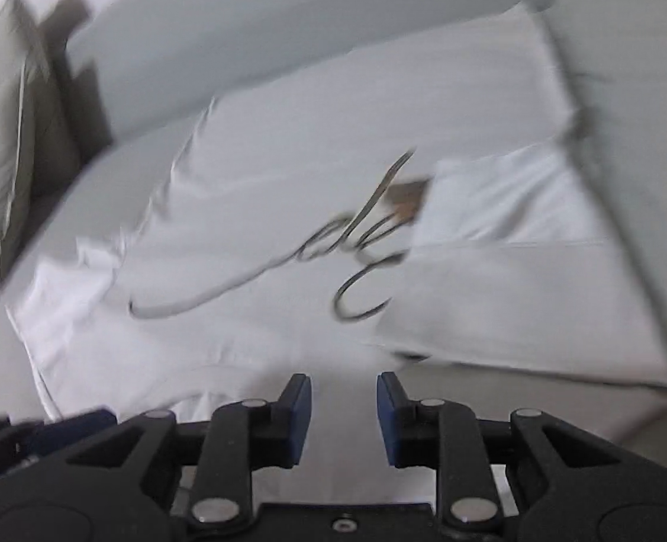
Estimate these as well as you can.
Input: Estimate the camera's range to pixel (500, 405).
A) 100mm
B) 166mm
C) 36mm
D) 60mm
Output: B
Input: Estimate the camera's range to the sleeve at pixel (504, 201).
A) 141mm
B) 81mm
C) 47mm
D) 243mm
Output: D
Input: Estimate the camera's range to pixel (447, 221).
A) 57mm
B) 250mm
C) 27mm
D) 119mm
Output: B
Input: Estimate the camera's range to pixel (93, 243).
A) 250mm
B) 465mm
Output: B
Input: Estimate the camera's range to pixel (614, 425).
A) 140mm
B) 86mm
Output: A
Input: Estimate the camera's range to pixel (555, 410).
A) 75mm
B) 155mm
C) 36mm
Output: B
